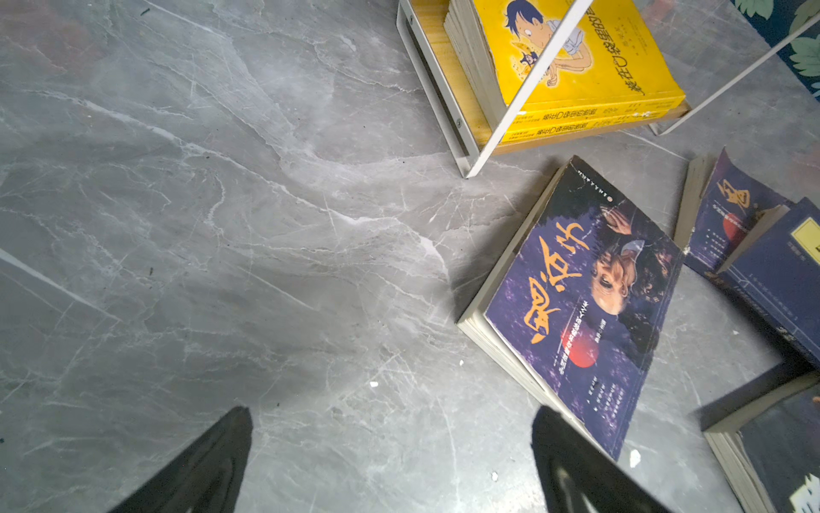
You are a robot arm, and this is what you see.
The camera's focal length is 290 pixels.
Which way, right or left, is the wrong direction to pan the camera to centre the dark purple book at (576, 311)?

Left.

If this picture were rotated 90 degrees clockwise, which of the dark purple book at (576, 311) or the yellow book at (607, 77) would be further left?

The dark purple book.

